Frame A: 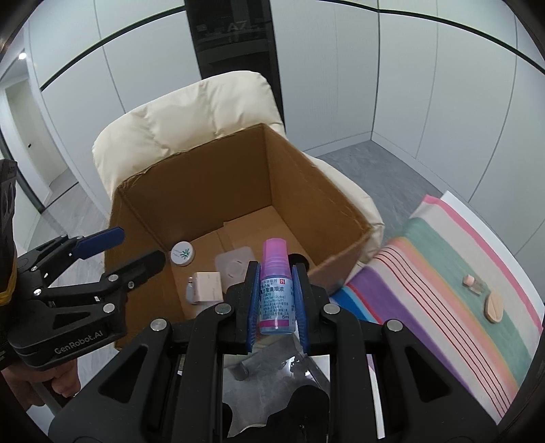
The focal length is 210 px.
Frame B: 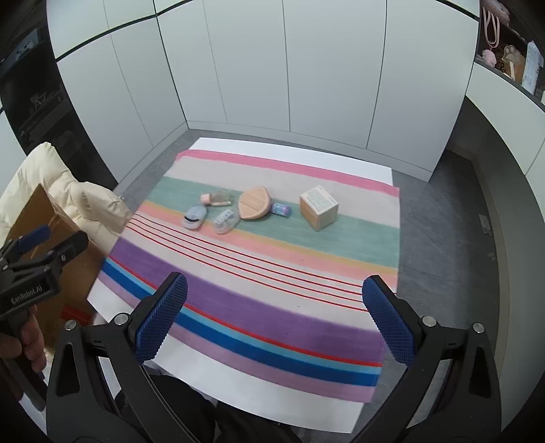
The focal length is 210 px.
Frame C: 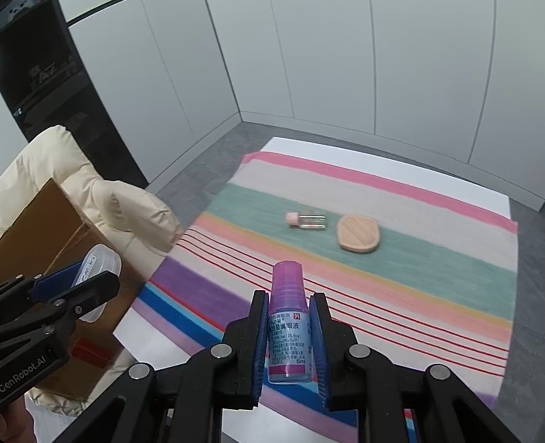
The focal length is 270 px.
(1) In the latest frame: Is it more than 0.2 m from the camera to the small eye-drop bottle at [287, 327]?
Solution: No.
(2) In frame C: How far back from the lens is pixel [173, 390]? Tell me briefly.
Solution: I'd say 0.063 m.
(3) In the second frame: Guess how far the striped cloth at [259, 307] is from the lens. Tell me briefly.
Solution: Somewhere near 0.287 m.
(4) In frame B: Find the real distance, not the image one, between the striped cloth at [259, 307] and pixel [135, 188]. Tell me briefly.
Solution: approx 1.288 m
